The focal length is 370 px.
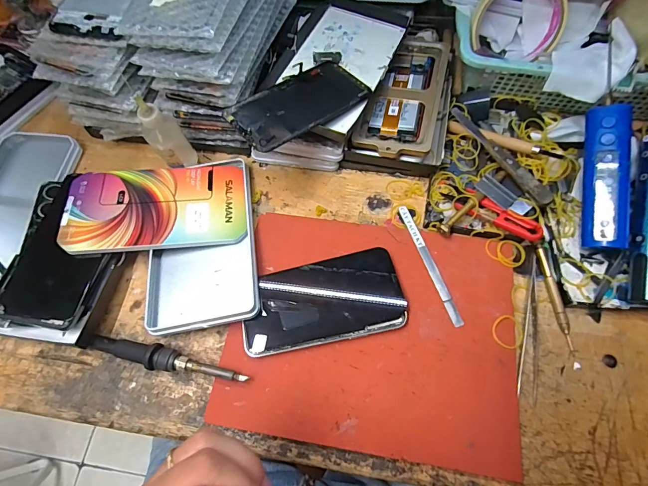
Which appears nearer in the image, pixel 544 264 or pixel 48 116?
pixel 544 264

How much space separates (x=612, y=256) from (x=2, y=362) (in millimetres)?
569

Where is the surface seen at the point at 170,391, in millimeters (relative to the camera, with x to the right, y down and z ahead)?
(-134, 130, 324)

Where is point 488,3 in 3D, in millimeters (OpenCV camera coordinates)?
(163, -238, 368)

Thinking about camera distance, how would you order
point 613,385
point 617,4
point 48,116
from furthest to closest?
point 48,116 → point 617,4 → point 613,385

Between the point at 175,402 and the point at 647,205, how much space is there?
1.466ft

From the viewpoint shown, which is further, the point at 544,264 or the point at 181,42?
the point at 544,264

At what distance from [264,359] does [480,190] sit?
10.27 inches

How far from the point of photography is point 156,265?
366 mm

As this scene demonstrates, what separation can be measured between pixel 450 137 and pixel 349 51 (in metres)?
0.145

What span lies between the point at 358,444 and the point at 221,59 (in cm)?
35.0

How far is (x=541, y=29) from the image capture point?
0.393m

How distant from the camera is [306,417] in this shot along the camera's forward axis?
1.002 ft

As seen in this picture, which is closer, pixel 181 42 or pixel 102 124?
pixel 181 42

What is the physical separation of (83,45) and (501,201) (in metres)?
0.417

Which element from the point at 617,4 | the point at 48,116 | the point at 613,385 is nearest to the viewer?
the point at 613,385

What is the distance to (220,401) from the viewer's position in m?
0.316

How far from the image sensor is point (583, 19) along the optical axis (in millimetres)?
378

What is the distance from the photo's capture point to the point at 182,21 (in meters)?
0.309

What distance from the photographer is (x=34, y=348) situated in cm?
34.2

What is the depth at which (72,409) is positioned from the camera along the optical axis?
1.048 feet

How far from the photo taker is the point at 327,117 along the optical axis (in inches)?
13.90

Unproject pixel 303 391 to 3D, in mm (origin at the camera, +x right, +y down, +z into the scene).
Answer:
(-17, 126, 314)
